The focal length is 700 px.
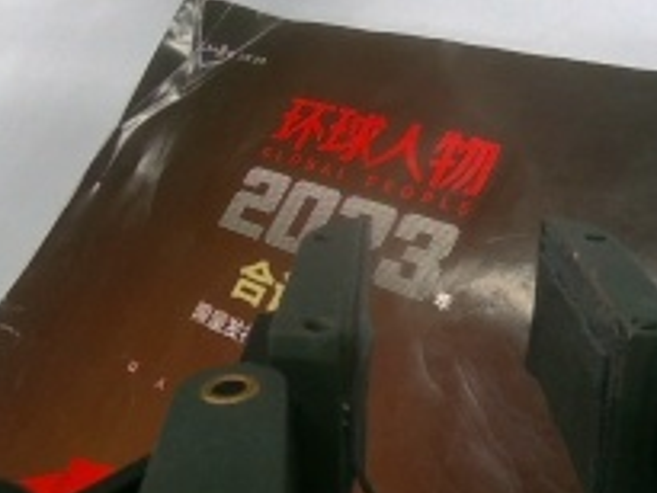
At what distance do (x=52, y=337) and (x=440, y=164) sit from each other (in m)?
0.14

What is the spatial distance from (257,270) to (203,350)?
28mm

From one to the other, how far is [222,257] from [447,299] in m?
0.07

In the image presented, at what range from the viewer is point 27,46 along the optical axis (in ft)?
1.10

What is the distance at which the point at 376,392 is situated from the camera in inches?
6.87

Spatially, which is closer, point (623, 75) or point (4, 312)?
point (623, 75)

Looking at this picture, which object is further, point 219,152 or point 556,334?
point 219,152

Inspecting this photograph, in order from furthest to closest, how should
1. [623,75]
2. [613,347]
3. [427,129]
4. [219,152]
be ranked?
1. [219,152]
2. [427,129]
3. [623,75]
4. [613,347]

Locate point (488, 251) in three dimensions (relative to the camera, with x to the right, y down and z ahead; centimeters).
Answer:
(4.1, 0.1, 17.7)

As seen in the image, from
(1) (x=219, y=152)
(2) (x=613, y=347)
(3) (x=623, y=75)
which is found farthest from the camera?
(1) (x=219, y=152)

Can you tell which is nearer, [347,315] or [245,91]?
[347,315]

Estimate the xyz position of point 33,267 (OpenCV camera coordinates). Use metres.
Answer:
(-0.103, 0.007, 0.254)

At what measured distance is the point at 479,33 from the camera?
21.3cm

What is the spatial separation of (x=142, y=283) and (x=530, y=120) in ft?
0.42

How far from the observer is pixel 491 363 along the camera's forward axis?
16.4 cm

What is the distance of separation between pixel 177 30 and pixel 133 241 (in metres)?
0.09

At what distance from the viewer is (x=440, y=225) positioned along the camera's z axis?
186 millimetres

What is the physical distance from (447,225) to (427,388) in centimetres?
4.4

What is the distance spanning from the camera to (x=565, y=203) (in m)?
0.17

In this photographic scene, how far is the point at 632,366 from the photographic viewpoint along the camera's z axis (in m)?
0.07

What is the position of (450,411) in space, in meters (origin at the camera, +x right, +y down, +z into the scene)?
(0.029, 0.039, 0.164)

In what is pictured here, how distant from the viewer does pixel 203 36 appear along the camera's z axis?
0.862 ft

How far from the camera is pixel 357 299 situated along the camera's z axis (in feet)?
0.28
